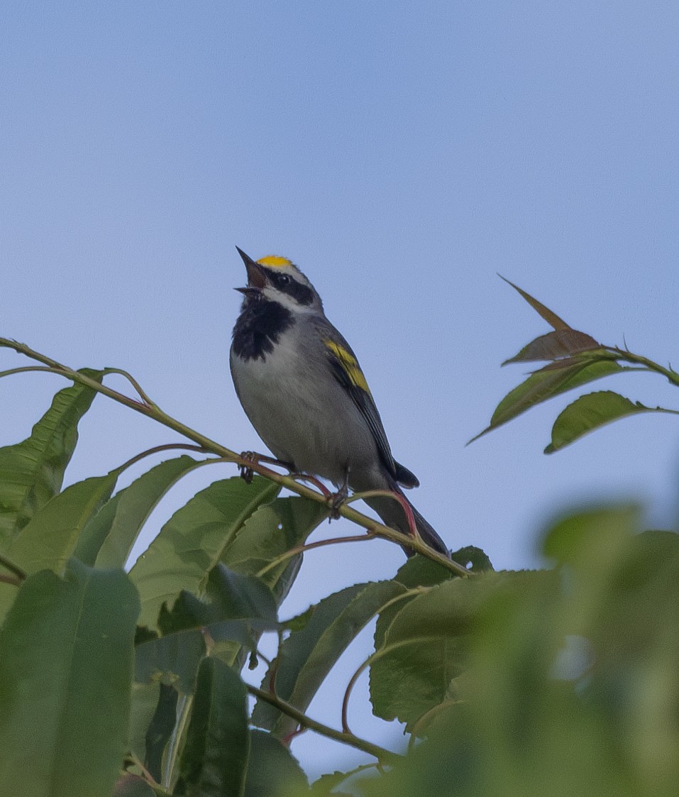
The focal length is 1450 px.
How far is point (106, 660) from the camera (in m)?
0.384
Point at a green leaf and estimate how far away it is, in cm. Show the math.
Location: (319, 648)
Opposite edges: (257, 724), (380, 581)
Apparent span = sqrt((380 - 257)^2 + (724 - 581)^2) = 189 px
True span ≈ 6.7 cm
Distance from the camera = focal length * true span / apparent span = 1450 * 6.7 / 189 = 51.4 cm
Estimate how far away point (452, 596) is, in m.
0.473
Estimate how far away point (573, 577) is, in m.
0.295
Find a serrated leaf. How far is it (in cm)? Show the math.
Location: (195, 542)
Opposite edges: (140, 623), (256, 477)
Apparent span = sqrt((256 - 140)^2 + (623 - 477)^2) = 186 px
True span ≈ 6.9 cm
Distance from the camera = focal length * true span / apparent span = 1450 * 6.9 / 186 = 53.8 cm
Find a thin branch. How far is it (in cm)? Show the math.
Location: (323, 728)
Opposite edges: (245, 685), (396, 760)
Apparent span = sqrt((396 - 245)^2 + (760 - 685)^2) = 169 px
True span ≈ 5.3 cm
Distance from the camera = focal length * true span / apparent span = 1450 * 5.3 / 169 = 45.5 cm
